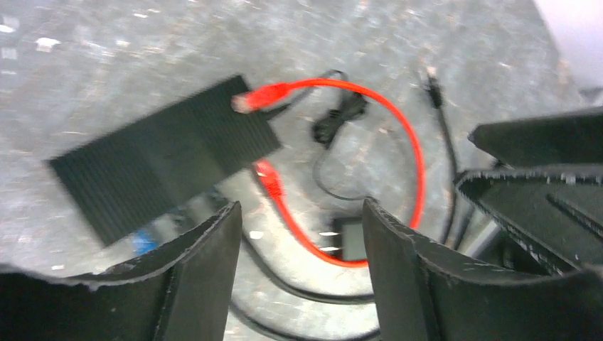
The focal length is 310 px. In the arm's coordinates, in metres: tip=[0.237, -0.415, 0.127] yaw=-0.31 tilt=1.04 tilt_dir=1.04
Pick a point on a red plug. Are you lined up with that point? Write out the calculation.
Red plug: at (254, 99)
Going straight down, the gripper lands at: (256, 209)
Offset right in the image ≈ -0.011 m
Offset up in the image ≈ 0.080 m
Image right, in the arm's axes = (cos(yaw), sin(yaw)) = (cos(-0.31), sin(-0.31)) = (0.952, -0.305)
Image up, in the arm's axes = (-sin(yaw), cos(yaw)) = (0.305, 0.952)
Move = offset right * image right + offset up * image up = -0.011 * (0.952, -0.305) + 0.080 * (0.305, 0.952) = (0.014, 0.080) m
New position = tip + move = (0.237, -0.415) + (0.014, 0.080) = (0.251, -0.335) m
Distance to move = sqrt(0.014^2 + 0.080^2) = 0.081 m
Lined up (within 0.02 m)? 0.081 >= 0.02, so no
